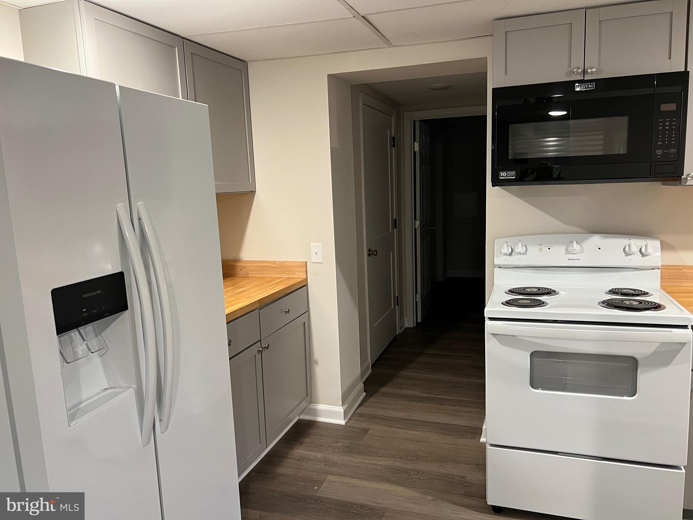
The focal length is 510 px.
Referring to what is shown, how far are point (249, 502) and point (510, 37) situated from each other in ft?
8.21

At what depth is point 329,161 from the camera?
3.00 meters

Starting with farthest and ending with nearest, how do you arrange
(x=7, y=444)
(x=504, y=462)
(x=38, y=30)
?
1. (x=504, y=462)
2. (x=38, y=30)
3. (x=7, y=444)

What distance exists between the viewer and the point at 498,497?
7.46 ft

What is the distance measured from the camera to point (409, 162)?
190 inches

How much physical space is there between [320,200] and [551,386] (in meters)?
1.61

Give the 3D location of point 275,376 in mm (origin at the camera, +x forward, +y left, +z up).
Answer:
(2797, 385, -636)

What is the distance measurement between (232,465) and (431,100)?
3.58 metres

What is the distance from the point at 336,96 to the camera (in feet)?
10.1

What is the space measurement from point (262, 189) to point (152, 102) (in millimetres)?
1591

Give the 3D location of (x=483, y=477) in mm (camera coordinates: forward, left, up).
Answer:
(2576, -687, -1089)

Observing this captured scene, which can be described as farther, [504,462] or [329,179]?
[329,179]

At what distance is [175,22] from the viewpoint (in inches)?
86.3

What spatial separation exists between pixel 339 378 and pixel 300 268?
73 cm

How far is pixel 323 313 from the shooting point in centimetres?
319

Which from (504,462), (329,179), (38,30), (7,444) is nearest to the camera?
(7,444)

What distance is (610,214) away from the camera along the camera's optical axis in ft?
8.47

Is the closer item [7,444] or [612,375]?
[7,444]

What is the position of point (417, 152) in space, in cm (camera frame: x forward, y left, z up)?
(484, -66, 101)

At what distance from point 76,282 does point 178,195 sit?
50 centimetres

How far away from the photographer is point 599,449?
212 centimetres

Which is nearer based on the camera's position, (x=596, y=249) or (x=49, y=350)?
(x=49, y=350)

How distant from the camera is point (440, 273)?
288 inches
